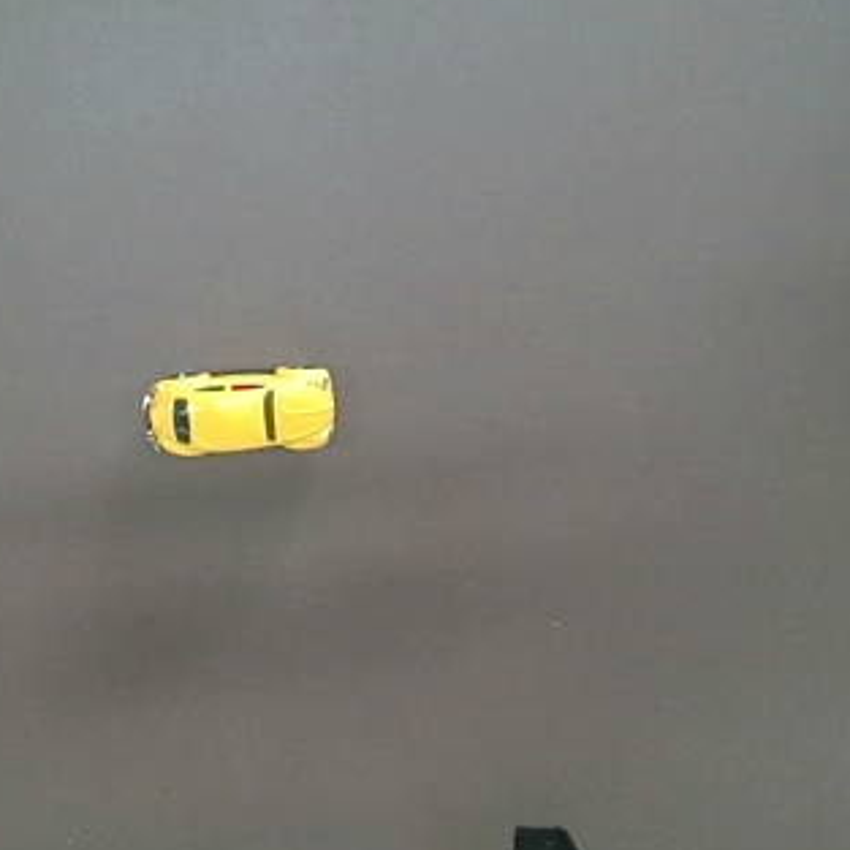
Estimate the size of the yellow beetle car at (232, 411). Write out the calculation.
True size ≈ 10.8 cm
Opposite edges: (145, 416), (335, 406)
Size in pixels = √((335 - 145)² + (416 - 406)²) = 190 px
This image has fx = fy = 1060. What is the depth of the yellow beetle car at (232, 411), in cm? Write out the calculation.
Distance = focal length × true size / size in pixels = 1060 × 10.8 / 190 = 60.3 cm
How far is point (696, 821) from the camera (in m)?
0.690
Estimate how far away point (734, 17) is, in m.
0.580
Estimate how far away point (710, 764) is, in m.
0.681
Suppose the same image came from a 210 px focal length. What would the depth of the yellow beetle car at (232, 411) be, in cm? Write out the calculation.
Distance = focal length × true size / size in pixels = 210 × 10.8 / 190 = 11.9 cm
